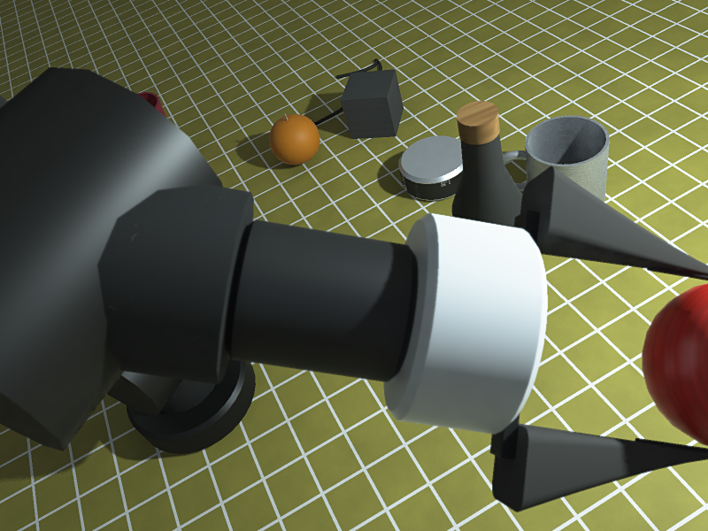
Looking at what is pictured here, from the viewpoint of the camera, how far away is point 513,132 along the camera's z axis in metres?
0.798

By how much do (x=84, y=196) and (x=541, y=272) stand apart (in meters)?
0.152

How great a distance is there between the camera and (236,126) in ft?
3.147

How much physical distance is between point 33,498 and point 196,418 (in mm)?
185

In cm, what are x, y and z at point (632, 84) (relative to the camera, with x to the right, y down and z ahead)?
(35.3, -22.9, 80.4)

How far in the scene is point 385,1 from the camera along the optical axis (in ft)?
3.646

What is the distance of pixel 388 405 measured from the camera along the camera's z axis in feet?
0.798

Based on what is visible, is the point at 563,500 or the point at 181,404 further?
the point at 181,404

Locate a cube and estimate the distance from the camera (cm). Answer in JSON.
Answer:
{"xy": [373, 104], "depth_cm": 81.7}

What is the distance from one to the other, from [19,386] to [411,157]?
61.9 cm

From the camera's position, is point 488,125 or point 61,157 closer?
point 61,157

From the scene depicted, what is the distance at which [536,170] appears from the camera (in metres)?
0.648

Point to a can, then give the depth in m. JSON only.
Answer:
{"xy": [432, 167], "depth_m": 0.736}

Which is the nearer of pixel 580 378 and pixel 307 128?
pixel 580 378

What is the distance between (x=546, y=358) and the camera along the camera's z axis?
578mm

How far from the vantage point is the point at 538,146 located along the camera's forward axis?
69.0 cm

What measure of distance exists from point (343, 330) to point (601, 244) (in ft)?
0.353

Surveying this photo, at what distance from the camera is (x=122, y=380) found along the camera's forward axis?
0.511m

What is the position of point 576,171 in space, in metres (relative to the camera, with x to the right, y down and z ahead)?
(0.219, -0.093, 0.625)
